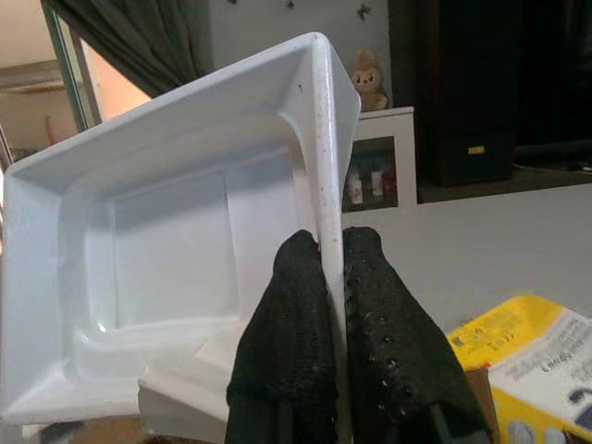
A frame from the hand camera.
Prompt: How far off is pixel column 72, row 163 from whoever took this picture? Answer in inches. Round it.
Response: 7 inches.

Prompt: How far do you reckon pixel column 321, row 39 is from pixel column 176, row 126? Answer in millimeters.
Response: 73 millimeters.

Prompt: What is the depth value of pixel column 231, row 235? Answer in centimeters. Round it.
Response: 16 centimeters.

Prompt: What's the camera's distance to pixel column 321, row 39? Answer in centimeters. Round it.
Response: 10 centimeters.

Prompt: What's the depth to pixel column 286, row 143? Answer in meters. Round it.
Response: 0.14 meters.

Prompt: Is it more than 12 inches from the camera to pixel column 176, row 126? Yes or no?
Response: No.

